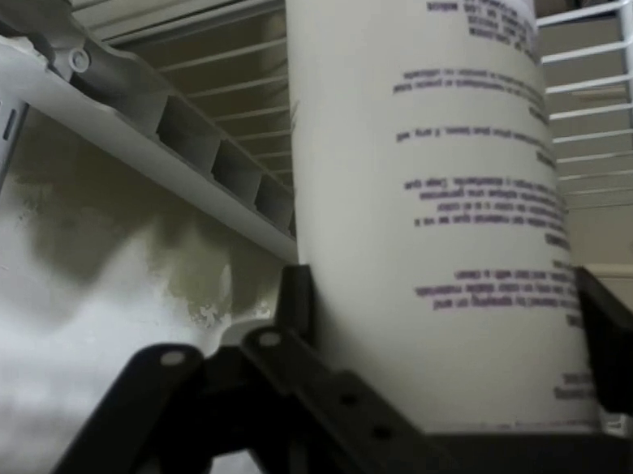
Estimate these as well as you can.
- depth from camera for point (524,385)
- The z-distance from the camera to point (524,385) is 4.8 in.
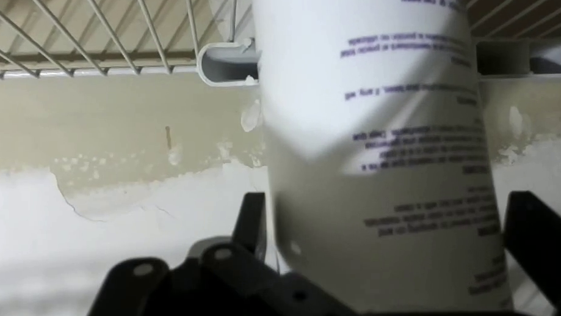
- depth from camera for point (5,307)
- The z-distance from the camera to point (5,307) is 14.6 in.
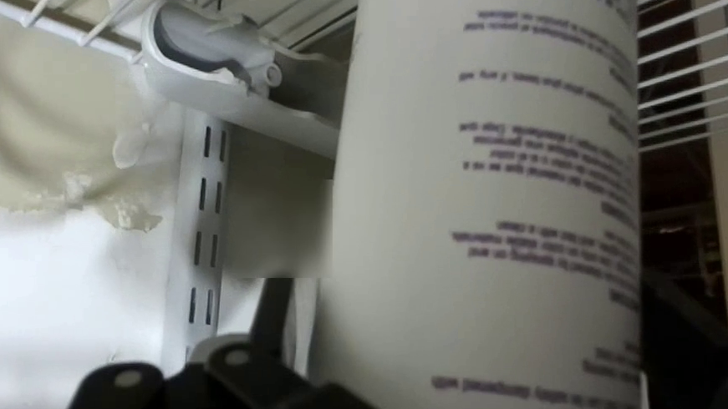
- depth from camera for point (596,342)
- The z-distance from the camera to point (596,342) is 4.6 in.
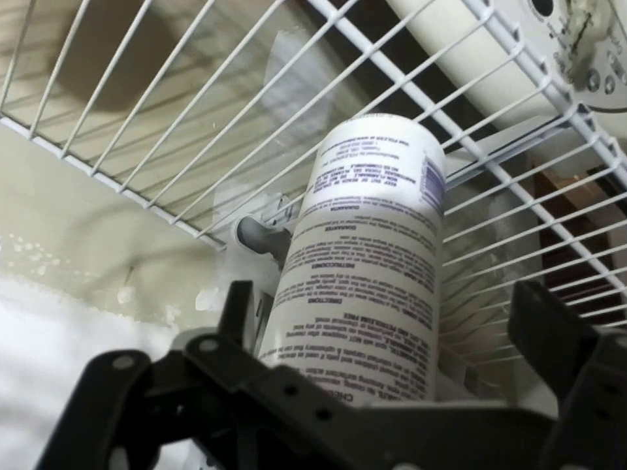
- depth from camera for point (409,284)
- The z-distance from the camera to point (409,284) is 8.3 in.
